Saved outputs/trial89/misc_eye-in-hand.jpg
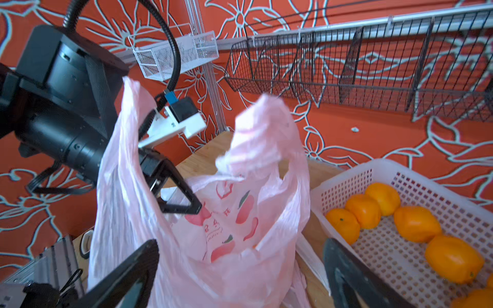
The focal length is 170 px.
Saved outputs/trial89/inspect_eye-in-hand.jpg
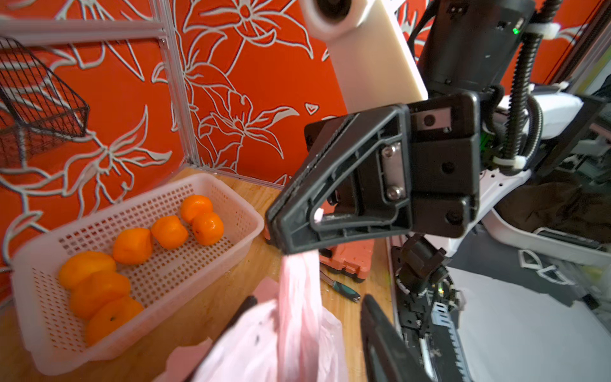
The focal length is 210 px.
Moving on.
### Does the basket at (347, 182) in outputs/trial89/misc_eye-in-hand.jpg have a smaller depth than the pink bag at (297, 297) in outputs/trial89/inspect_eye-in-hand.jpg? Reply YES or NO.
NO.

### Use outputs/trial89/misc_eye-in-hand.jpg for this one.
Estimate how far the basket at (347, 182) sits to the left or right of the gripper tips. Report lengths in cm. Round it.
27 cm to the right.

